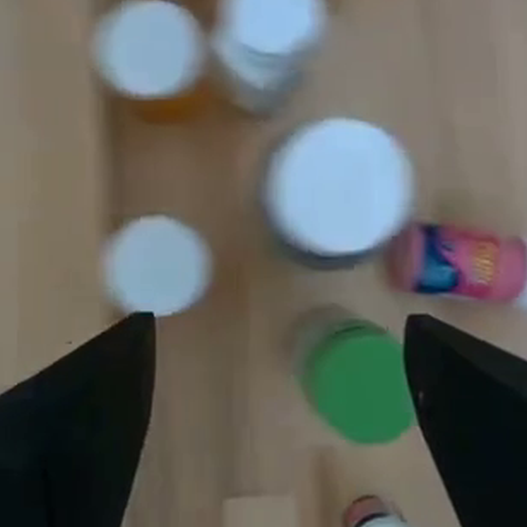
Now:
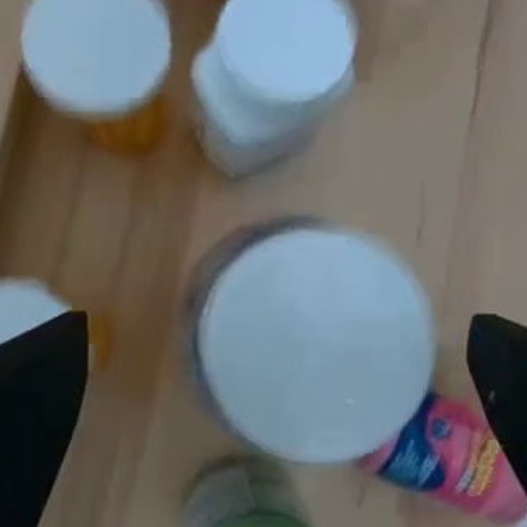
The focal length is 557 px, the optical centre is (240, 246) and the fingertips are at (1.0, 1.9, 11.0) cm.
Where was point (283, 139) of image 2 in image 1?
[288, 78]
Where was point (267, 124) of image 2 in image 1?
[277, 71]
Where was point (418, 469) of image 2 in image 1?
[442, 278]
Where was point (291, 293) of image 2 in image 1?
[322, 164]
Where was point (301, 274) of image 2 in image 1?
[325, 155]
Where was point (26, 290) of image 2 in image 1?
[156, 220]
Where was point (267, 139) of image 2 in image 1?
[278, 82]
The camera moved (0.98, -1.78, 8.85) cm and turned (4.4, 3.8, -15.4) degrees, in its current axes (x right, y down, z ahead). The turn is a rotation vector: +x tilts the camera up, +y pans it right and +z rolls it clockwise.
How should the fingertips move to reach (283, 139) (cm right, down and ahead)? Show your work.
Match in image 1: (288, 78)
Lens distortion: small
Without the rotation = (288, 78) rotated by (-4.4, -3.8, 15.4) degrees = (287, 137)
Shift in x = 287 − 283 = 4 px, too small to triangulate
Depth by eye ≈ 17.7 cm
Right of the camera = (x − centre x) × depth ÷ focal length = (283 − 240) × 17.7 ÷ 557 = 1.4 cm
Down from the camera = (y − centre y) × depth ÷ focal length = (139 − 246) × 17.7 ÷ 557 = -3.4 cm
From the fingertips = (right, down, depth) − fingertips = (1.4, -3.4, 17.7) − (1.0, 1.9, 11.0) = (0.4, -5.3, 6.7) cm
Between the fingers? no
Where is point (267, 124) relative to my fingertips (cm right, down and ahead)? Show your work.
Match in image 1: (277, 71)
Lens distortion: small, but the shift is too small to rely on once the turn is undone
Depth by eye ≈ 16.2 cm
Right of the camera = (x − centre x) × depth ÷ focal length = (267 − 240) × 16.2 ÷ 557 = 0.8 cm
Down from the camera = (y − centre y) × depth ÷ focal length = (124 − 246) × 16.2 ÷ 557 = -3.5 cm
From the fingertips = (right, down, depth) − fingertips = (0.8, -3.5, 16.2) − (1.0, 1.9, 11.0) = (-0.2, -5.4, 5.2) cm
Between the fingers? no
